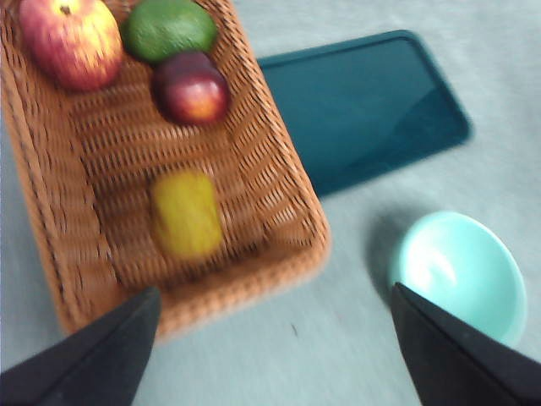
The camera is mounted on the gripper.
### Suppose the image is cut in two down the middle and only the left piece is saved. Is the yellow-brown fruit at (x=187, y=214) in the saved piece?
Yes.

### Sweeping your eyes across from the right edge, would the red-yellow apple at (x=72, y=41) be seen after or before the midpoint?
After.

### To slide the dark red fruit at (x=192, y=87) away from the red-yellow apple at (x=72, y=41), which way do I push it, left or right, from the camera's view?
Right.

